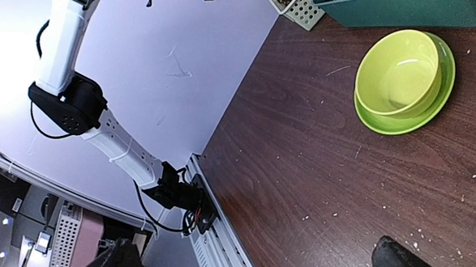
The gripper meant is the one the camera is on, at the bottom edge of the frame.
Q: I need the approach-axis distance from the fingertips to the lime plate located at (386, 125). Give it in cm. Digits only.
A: 21.5
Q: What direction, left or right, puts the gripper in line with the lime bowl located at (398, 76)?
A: right
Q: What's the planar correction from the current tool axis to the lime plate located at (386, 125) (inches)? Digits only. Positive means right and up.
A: [+6.5, -2.1]
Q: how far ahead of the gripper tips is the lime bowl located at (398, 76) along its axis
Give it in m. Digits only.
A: 0.249
